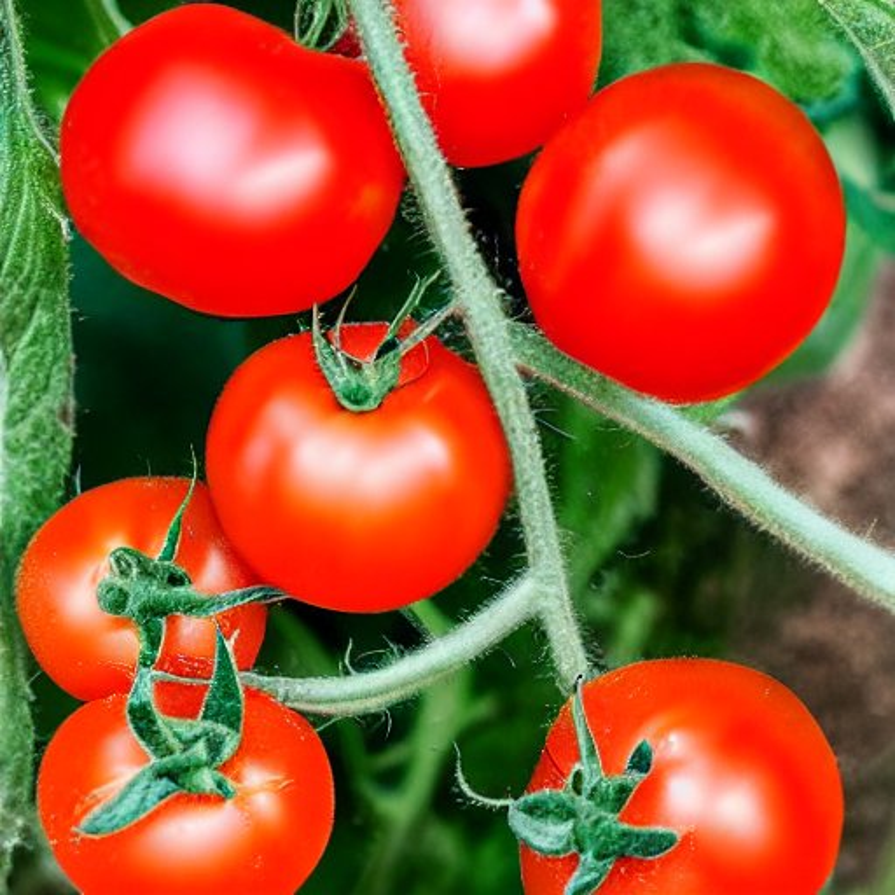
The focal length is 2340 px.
> Could you estimate how far the ripe red tomato at pixel (682, 233) is from the camera?
The depth is 445 mm.
> Does the camera see pixel (208, 708) at a greater distance than pixel (83, 367)? True or false?
false
> What distance separates the ripe red tomato at pixel (682, 233) from pixel (83, 367)?
Estimated: 169 mm.
> Pixel (867, 663) vs pixel (640, 133), which is nearer the lens?
Pixel (640, 133) is nearer the lens.
